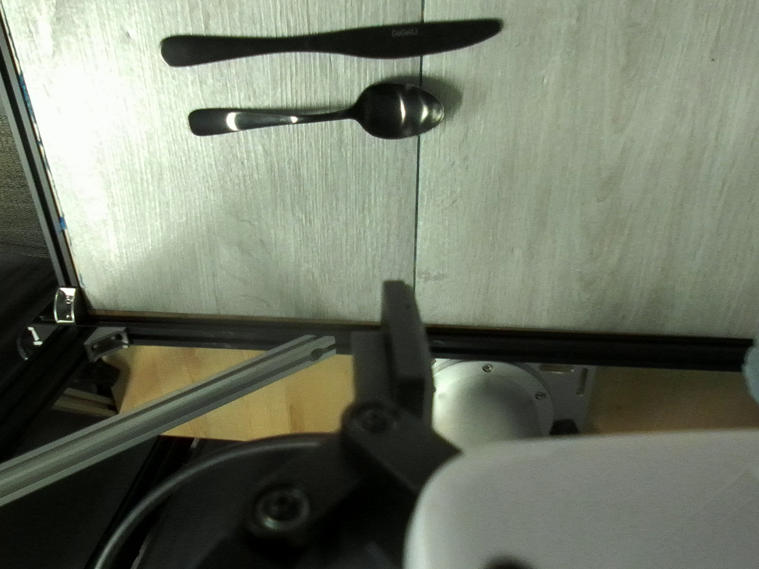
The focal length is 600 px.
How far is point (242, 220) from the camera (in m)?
0.506
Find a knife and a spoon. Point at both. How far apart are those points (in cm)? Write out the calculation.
Knife: pixel (403, 40), depth: about 41.4 cm
Spoon: pixel (396, 109), depth: about 42.3 cm
Difference across the image: about 4.5 cm
Depth difference = 42.3 - 41.4 = 0.9 cm
Straight-line distance = sqrt(difference across the image^2 + depth difference^2) = sqrt(4.5^2 + 0.9^2) = 4.6 cm
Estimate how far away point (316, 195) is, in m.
0.485
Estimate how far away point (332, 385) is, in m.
0.588
